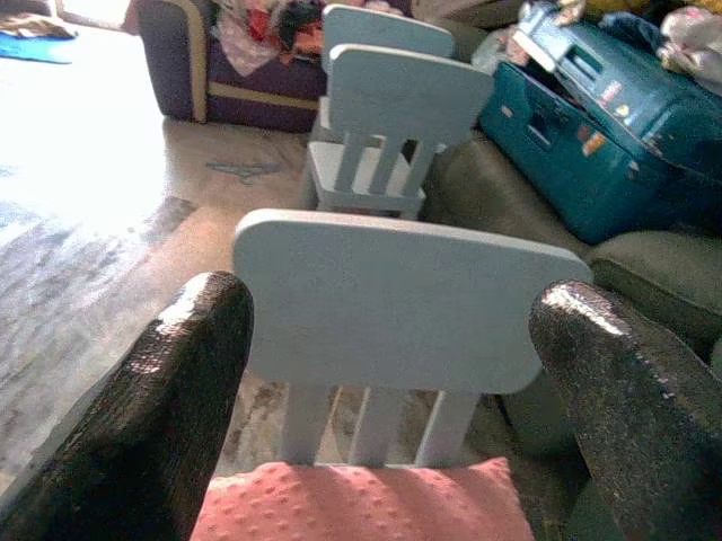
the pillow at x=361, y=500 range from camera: 51.0cm
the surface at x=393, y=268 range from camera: 44.5cm
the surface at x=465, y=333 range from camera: 49.8cm
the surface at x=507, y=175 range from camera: 109.9cm
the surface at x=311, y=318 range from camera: 45.7cm
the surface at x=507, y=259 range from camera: 46.3cm
